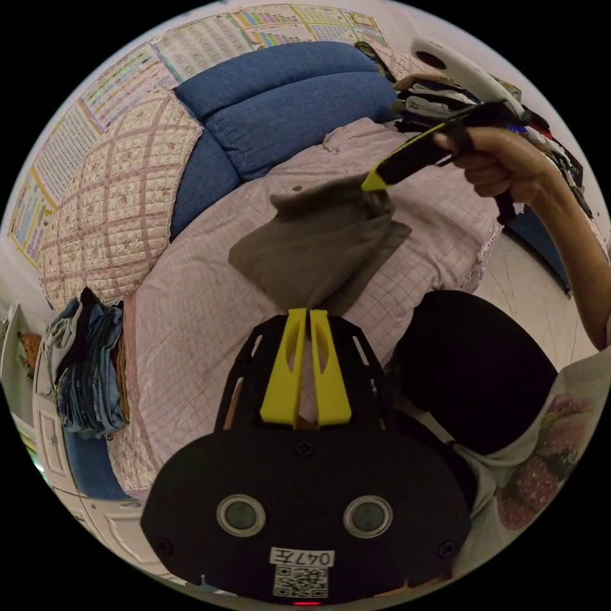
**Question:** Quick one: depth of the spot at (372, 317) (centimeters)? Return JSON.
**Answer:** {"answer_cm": 38.6}

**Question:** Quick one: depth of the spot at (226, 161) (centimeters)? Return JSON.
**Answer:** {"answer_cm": 81.7}

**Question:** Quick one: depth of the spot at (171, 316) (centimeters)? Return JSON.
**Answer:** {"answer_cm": 62.5}

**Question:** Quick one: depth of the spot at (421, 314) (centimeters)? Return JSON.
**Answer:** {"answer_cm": 36.4}

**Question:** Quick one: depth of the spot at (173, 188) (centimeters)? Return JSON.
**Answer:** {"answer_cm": 68.0}

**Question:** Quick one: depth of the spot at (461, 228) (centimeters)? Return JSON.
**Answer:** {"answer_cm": 39.9}

